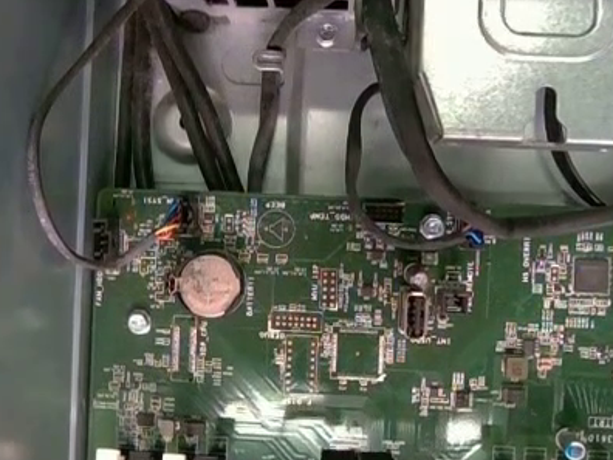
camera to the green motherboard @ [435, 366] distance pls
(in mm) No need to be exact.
199 millimeters
